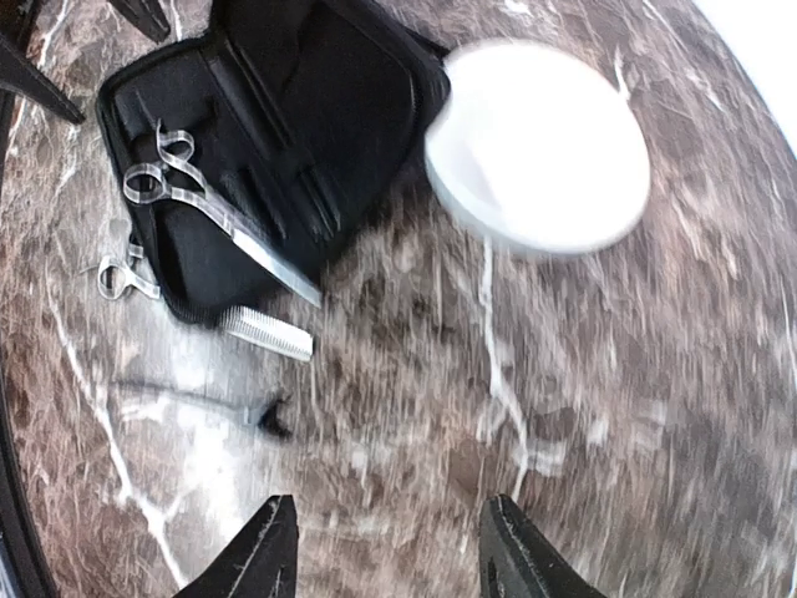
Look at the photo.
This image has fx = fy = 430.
In a top-to-bottom list of what's in the photo, would the silver scissors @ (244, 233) be placed ahead of the toothed silver blade? yes
Turn this picture through a half turn: is the toothed silver blade then on the left or right of it? right
Where should a robot be, right or left of the toothed silver blade, to pull it away from the side edge of the picture it's nearest? right
From the camera's view, which way, left or right, would the silver scissors need to slide to meet the gripper? right
